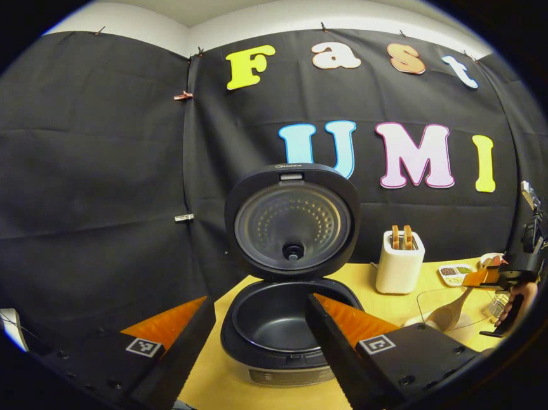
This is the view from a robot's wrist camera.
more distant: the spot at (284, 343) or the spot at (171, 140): the spot at (171, 140)
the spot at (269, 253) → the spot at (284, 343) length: 223 mm
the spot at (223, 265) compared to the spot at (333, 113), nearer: the spot at (333, 113)
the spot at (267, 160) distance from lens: 918 mm
